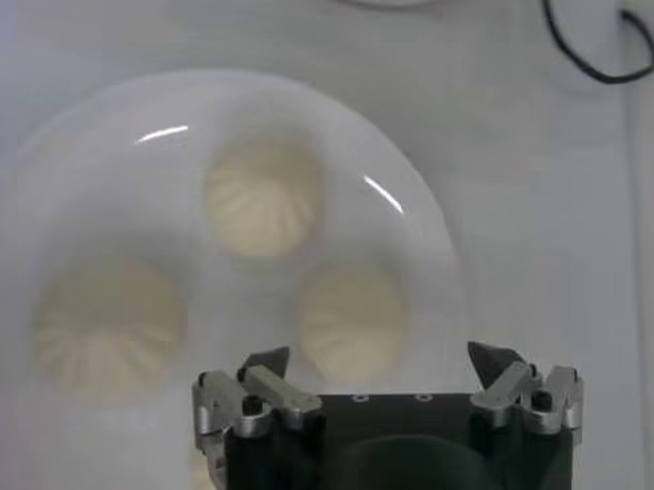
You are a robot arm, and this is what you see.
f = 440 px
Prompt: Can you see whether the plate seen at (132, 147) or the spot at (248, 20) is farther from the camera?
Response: the spot at (248, 20)

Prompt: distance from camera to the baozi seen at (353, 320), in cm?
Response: about 33.0cm

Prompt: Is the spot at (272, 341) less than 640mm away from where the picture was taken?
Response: yes

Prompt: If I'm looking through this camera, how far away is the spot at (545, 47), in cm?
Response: about 44.1cm

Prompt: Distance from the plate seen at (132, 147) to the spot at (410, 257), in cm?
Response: about 21.2cm

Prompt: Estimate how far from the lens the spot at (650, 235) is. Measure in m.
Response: about 0.425m

